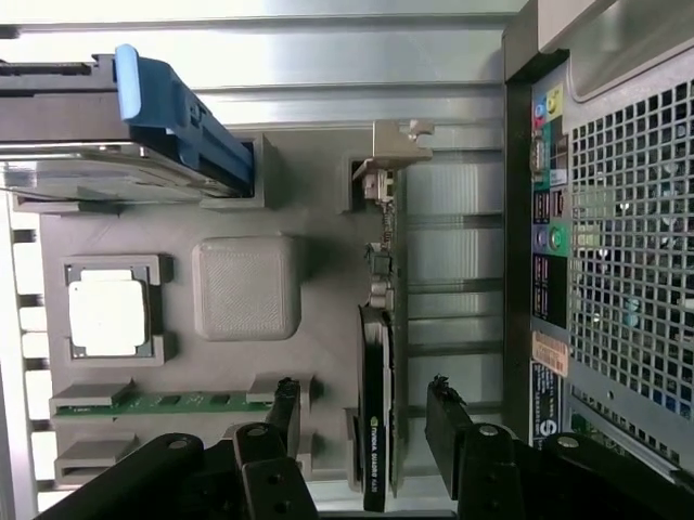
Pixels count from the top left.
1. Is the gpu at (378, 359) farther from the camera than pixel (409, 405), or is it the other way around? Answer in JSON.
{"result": "pixel (409, 405)"}
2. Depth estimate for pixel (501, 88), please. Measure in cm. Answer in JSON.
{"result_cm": 25.1}
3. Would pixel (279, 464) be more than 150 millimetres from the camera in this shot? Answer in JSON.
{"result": false}
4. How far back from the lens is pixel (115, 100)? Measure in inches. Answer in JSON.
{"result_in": 4.0}
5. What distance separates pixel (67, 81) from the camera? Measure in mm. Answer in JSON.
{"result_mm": 102}
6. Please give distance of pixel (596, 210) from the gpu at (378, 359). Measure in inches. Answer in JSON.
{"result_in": 4.5}
